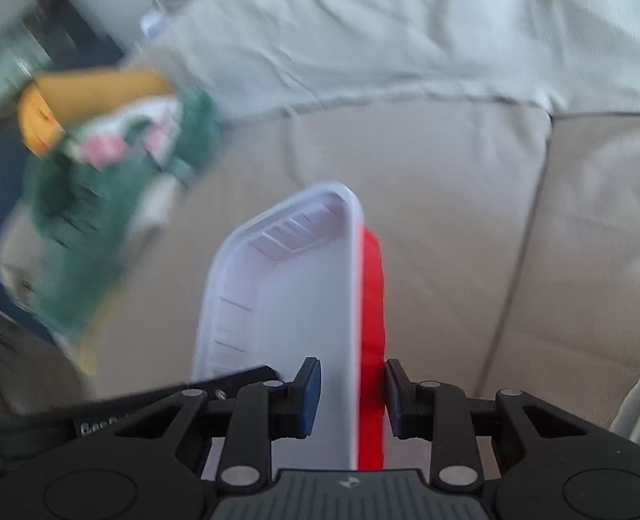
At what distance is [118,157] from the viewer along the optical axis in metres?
0.558

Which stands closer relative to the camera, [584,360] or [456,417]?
[456,417]

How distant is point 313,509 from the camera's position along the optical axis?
47 mm

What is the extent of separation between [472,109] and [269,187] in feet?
0.929

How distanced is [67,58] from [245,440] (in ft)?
5.190

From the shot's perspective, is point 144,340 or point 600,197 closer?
point 600,197

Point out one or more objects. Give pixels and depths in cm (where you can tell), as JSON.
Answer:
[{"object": "green floral cloth", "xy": [97, 223], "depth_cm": 59.6}, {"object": "red tray", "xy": [373, 342]}, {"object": "beige sofa cushion", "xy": [469, 243], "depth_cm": 30.8}, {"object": "white rectangular tray", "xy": [291, 303]}]

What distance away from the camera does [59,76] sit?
0.712 m

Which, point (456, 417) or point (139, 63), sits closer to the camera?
point (456, 417)

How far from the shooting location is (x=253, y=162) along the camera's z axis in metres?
0.557

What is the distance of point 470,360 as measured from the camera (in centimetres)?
25.3

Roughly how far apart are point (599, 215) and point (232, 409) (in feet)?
1.038

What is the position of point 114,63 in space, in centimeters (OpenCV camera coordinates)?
(-81.2, -76.6, 112.6)

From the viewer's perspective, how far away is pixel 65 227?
0.602m

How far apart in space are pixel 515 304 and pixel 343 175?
0.813 feet

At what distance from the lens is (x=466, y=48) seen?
1.324 ft

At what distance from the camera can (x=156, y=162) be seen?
0.553 m

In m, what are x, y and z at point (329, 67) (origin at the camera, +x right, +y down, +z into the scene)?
(0.011, -0.315, 0.545)
